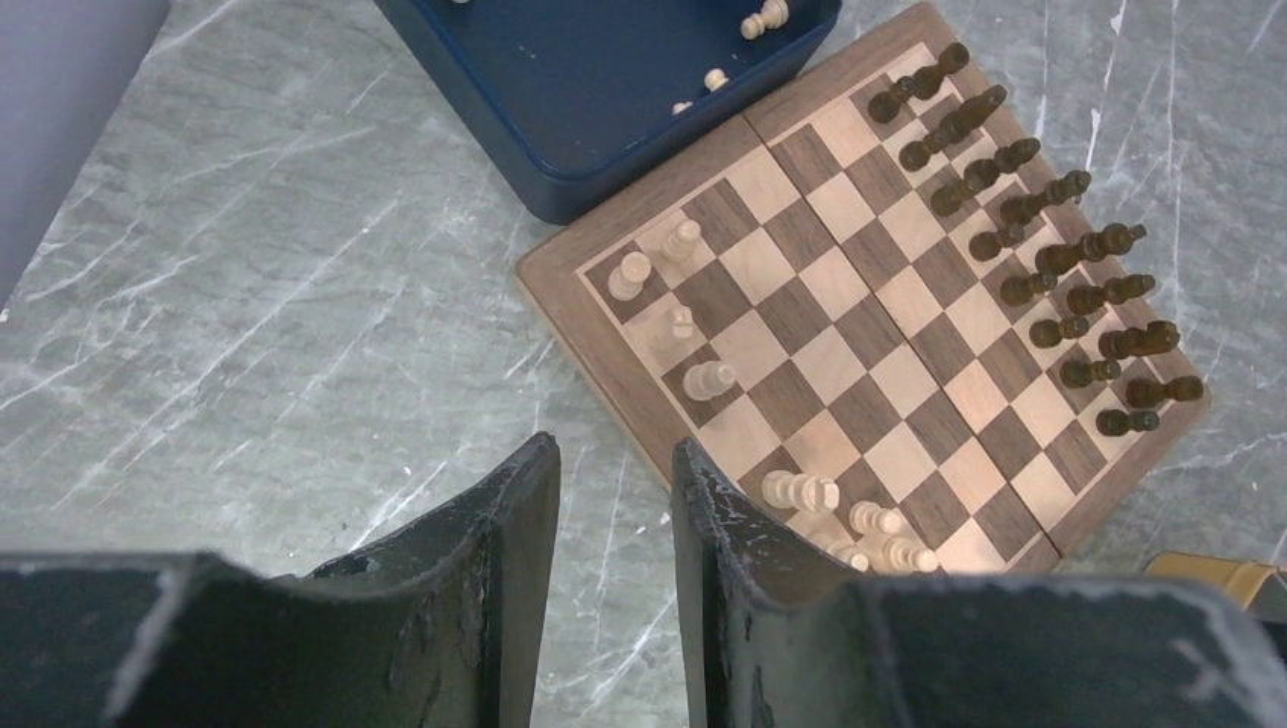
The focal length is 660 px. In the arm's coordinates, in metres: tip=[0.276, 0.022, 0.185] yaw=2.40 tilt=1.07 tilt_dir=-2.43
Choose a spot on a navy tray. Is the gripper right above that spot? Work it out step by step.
Navy tray: at (565, 75)
Spot straight below the gripper: (552, 464)
Offset right in the picture ≈ 0.000 m
Offset up in the picture ≈ 0.205 m
Picture right, in the arm's axes = (cos(yaw), sin(yaw)) = (cos(2.40), sin(2.40)) = (-0.737, 0.675)
Picture up, in the arm's axes = (-sin(yaw), cos(yaw)) = (-0.675, -0.737)
Move = offset right × picture right + offset up × picture up = 0.000 × (-0.737, 0.675) + 0.205 × (-0.675, -0.737) = (-0.138, -0.151) m
Target = tip + move = (0.276, 0.022) + (-0.138, -0.151) = (0.138, -0.129) m
Distance to move = √((-0.138)² + (-0.151)²) = 0.205 m
Lined up (within 0.02 m)? 0.205 ≥ 0.02, so no
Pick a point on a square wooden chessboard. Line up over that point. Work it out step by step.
Square wooden chessboard: at (900, 398)
Spot straight below the gripper: (552, 464)
Offset right in the picture ≈ 0.174 m
Offset up in the picture ≈ 0.036 m
Picture right, in the arm's axes = (cos(yaw), sin(yaw)) = (cos(2.40), sin(2.40)) = (-0.737, 0.675)
Picture up, in the arm's axes = (-sin(yaw), cos(yaw)) = (-0.675, -0.737)
Move = offset right × picture right + offset up × picture up = 0.174 × (-0.737, 0.675) + 0.036 × (-0.675, -0.737) = (-0.153, 0.091) m
Target = tip + move = (0.276, 0.022) + (-0.153, 0.091) = (0.123, 0.113) m
Distance to move = √((-0.153)² + 0.091²) = 0.178 m
Already lined up (within 0.02 m)? 0.178 ≥ 0.02, so no
